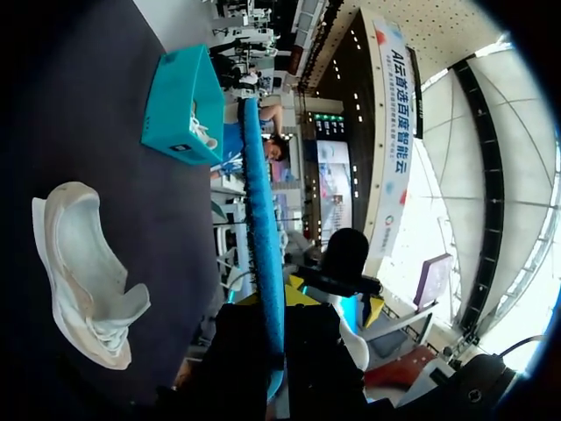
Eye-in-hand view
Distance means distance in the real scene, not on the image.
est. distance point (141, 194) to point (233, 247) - 3200 millimeters
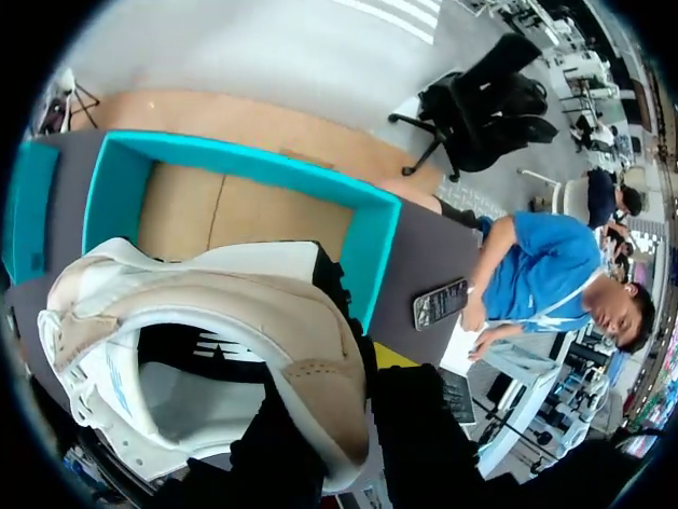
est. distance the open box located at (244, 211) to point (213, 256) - 223 millimeters
